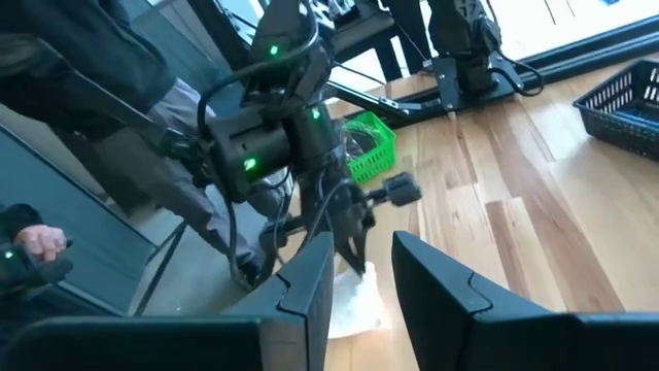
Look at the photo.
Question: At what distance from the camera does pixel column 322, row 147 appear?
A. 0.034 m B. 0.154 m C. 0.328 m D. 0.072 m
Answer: C

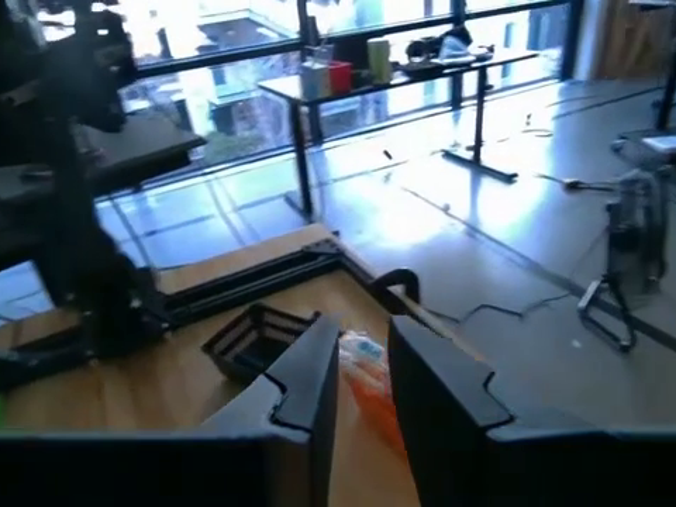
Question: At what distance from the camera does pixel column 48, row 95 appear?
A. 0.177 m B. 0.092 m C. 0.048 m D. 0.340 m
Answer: D

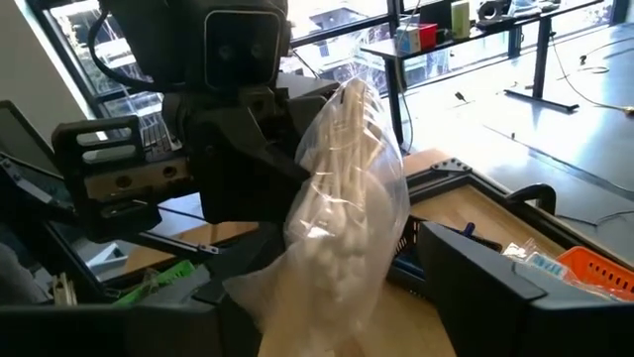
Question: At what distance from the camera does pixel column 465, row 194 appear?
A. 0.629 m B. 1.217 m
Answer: A

